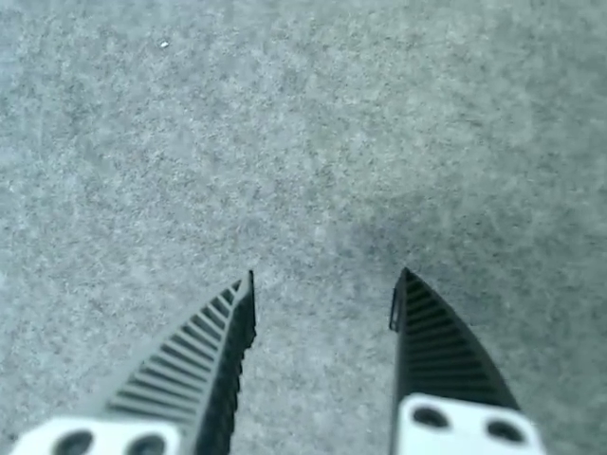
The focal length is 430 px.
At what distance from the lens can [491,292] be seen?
17.1 centimetres

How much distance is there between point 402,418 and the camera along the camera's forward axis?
0.072m

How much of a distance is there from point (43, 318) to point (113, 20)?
0.466ft

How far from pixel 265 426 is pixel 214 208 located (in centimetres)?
9.8

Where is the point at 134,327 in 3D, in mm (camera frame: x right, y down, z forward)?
(-77, 44, 196)

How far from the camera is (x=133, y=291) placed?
0.195 m

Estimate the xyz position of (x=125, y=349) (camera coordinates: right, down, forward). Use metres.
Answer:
(-0.082, 0.054, 0.197)

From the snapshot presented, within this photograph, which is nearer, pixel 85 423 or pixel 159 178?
pixel 85 423

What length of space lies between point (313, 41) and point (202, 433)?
0.157 meters

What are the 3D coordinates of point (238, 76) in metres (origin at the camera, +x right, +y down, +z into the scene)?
(-0.028, -0.067, 0.185)

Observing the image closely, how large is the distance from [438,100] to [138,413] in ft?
0.502

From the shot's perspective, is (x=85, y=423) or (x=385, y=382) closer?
(x=85, y=423)

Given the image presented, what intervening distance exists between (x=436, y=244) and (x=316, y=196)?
5.3 centimetres

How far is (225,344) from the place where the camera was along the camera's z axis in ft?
0.327

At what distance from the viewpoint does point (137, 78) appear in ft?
0.633

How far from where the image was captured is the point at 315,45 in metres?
0.180

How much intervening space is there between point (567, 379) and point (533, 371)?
0.043 feet

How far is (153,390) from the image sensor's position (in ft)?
0.276

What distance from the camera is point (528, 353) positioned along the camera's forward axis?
0.170 metres

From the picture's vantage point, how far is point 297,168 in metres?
0.182

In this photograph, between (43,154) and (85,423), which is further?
(43,154)
